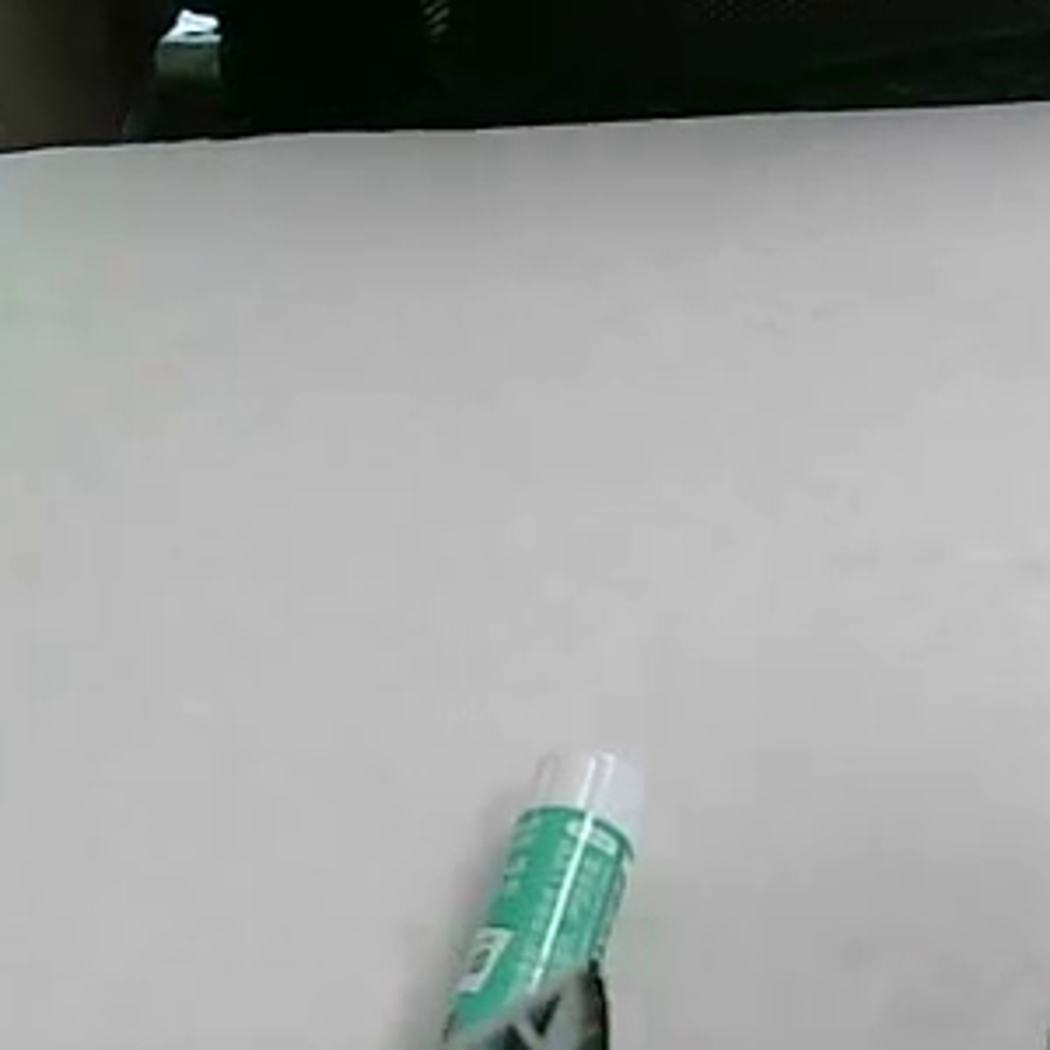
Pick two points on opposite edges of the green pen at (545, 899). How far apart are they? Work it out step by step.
True size ≈ 1.9 cm
Edge pixels: (495, 880), (612, 924)
Size in the image = √((612 − 495)² + (924 − 880)²) = 125 px
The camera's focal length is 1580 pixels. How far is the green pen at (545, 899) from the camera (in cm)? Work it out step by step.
Distance = focal length × true size ÷ size in the image = 1580 × 1.9 ÷ 125 = 24.0 cm
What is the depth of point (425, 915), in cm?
25.5
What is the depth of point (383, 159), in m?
0.388
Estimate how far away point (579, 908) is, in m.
0.239
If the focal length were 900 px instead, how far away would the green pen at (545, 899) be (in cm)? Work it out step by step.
Distance = focal length × true size ÷ size in the image = 900 × 1.9 ÷ 125 = 13.7 cm
